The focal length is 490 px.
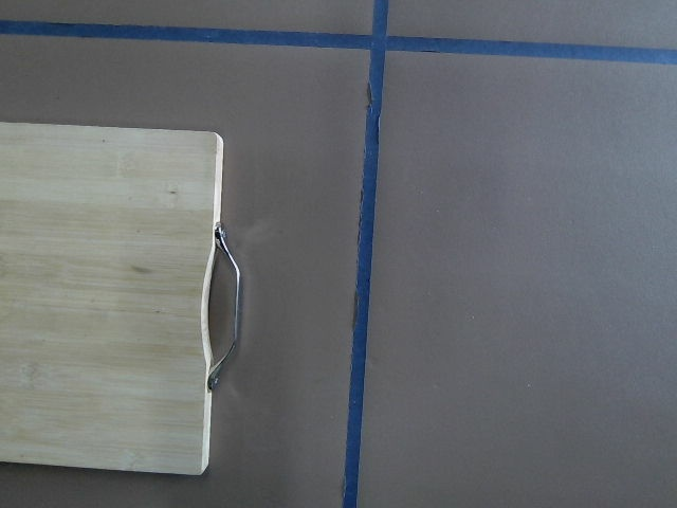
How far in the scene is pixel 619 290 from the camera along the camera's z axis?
0.35 meters

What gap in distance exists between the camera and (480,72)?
1.153 feet

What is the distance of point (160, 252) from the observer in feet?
1.13

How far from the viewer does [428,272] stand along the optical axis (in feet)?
1.16

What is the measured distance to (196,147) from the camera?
0.34 metres

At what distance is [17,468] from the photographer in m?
0.36

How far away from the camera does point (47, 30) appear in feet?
1.18

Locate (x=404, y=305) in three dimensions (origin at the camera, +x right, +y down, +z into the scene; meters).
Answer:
(0.047, 0.038, 0.355)

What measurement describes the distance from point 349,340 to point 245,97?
192 mm

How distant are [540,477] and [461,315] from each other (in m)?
0.13

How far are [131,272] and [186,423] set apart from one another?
0.11 metres

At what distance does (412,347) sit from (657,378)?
0.582 ft

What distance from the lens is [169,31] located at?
0.36 meters

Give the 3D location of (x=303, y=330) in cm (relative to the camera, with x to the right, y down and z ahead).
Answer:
(-2.7, 5.7, 35.7)

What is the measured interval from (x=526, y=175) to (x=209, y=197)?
0.23 m

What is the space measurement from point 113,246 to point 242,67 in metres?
0.16

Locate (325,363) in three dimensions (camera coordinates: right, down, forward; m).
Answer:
(-0.011, 0.081, 0.357)

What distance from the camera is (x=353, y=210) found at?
35.5 cm
